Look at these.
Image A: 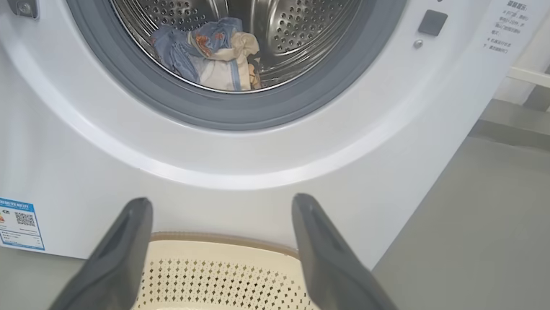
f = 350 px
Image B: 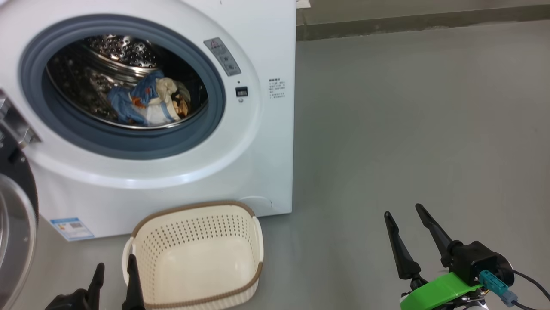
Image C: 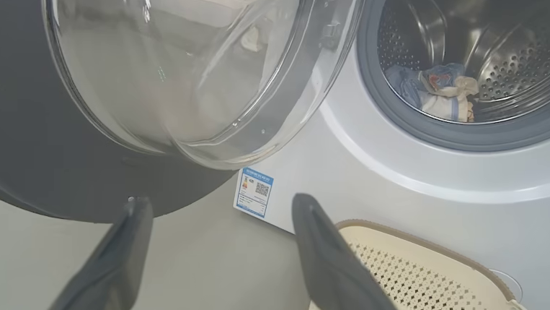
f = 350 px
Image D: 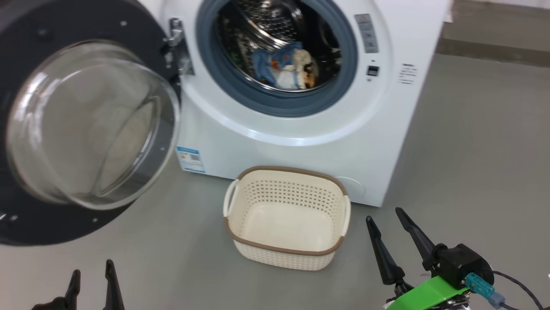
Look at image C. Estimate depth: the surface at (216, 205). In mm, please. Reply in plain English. The surface at (216, 205) sits about 758 mm away.
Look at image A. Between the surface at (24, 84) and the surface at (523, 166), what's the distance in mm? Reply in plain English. Roughly 1383 mm.
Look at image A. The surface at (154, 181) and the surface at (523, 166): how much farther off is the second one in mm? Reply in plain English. by 794 mm
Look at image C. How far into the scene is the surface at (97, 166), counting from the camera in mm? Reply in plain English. 274 mm from the camera.
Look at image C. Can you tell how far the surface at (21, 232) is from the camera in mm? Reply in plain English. Estimated at 589 mm.
